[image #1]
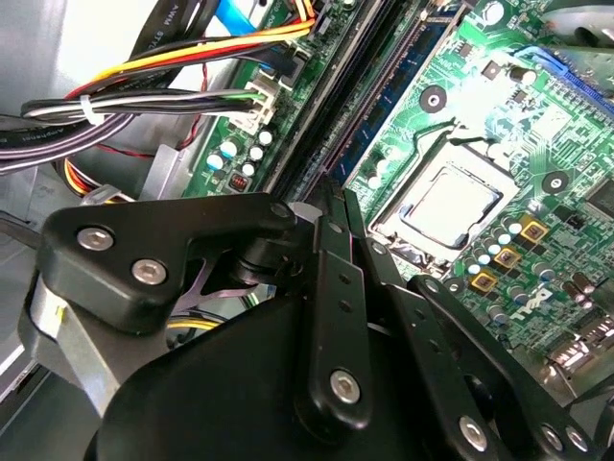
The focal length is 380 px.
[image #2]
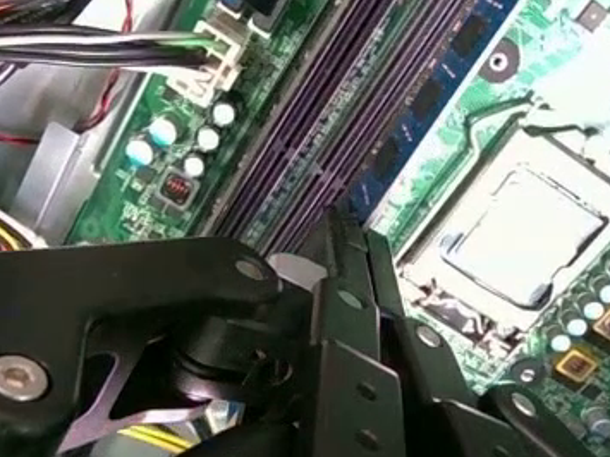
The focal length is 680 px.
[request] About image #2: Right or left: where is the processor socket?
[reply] right
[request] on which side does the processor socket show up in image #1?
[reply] right
